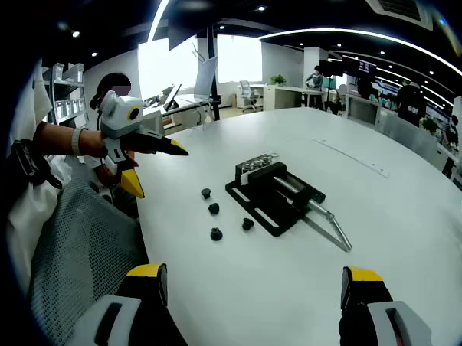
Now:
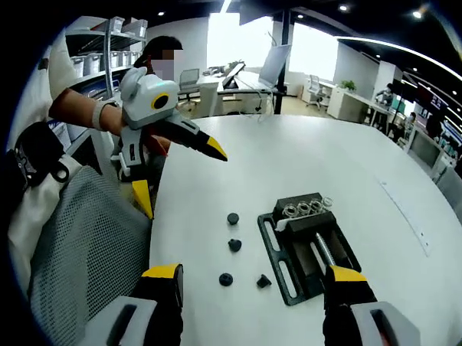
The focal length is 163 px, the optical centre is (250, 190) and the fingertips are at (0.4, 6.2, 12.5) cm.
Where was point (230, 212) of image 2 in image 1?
[202, 189]
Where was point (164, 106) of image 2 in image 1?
[136, 117]
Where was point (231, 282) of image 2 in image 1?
[220, 234]
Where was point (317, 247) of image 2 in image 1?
[279, 189]
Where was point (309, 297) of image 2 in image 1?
[291, 225]
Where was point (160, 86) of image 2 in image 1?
[133, 100]
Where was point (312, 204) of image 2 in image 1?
[262, 160]
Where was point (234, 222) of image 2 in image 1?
[207, 194]
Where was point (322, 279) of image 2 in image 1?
[293, 206]
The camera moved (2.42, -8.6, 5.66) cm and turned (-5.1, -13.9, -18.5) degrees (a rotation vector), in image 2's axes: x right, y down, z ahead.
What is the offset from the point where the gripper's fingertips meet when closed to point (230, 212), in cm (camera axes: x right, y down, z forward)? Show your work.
Same point in image 1: (202, 189)
Lens distortion: small
Corrected for the turn = (202, 189) rotated by (5.1, 13.9, 18.5) degrees = (247, 166)
Disparity in y = 166 - 212 = -46 px
Pixels from centre = 166 - 190 = -24 px
Depth = (focal length * move down - pixels from centre * move ahead) / disparity = (163 * (-8.6) - (-24) * 5.66) / (-46) = (-1401.8 - (-135.84)) / (-46) = -1265.96 / (-46) = 27.5 cm
Right of the camera = (x - centre x) * depth / focal length = (230 - 250) * 27.5 / 163 = -3.4 cm
Down from the camera = (y - centre y) * depth / focal length = (212 - 190) * 27.5 / 163 = 3.7 cm
From the fingertips = (right, down, depth) - fingertips = (-3.4, 3.7, 27.5) - (0.4, 6.2, 12.5) = (-3.8, -2.5, 15.0) cm
Is that point where the fingertips would close? no
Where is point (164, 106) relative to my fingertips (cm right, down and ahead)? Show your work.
Same point in image 1: (136, 117)
Lens distortion: too large to triangulate
Estimated depth: about 17.2 cm
Right of the camera: about -11.4 cm
Down from the camera: about -11.1 cm
From the fingertips = (right, down, depth) - fingertips = (-11.4, -11.1, 17.2) - (0.4, 6.2, 12.5) = (-11.8, -17.3, 4.7) cm
Is that point where the fingertips would close? no
